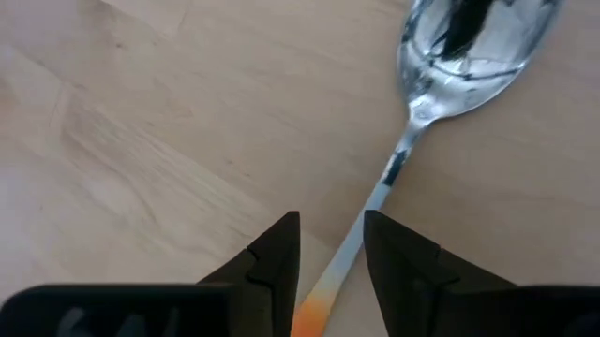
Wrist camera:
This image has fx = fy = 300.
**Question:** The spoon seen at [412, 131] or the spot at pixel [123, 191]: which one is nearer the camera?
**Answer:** the spoon seen at [412, 131]

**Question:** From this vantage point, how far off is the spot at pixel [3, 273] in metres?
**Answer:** 0.186 m

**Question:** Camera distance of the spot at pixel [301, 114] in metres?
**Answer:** 0.127 m

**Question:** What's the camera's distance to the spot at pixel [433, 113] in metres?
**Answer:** 0.106 m

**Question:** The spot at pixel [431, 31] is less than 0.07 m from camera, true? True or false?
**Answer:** false

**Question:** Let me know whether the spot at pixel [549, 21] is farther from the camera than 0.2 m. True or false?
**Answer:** false

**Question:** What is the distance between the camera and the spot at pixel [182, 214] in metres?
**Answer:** 0.146 m

